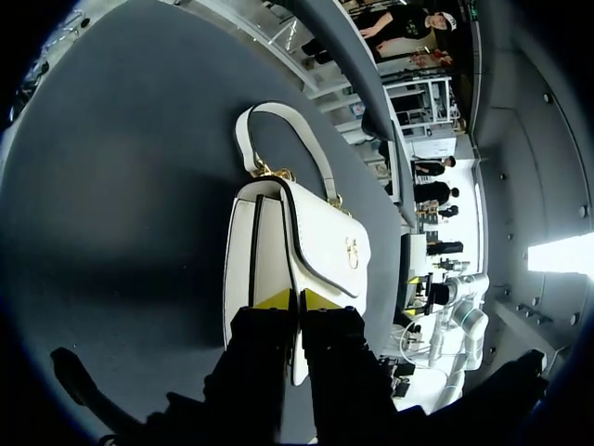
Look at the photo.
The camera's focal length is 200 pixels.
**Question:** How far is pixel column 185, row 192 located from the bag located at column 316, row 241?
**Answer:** about 10.1 cm

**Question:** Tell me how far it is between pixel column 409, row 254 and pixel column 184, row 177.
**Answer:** about 179.5 cm

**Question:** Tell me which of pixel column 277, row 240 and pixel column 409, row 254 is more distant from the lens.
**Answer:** pixel column 409, row 254

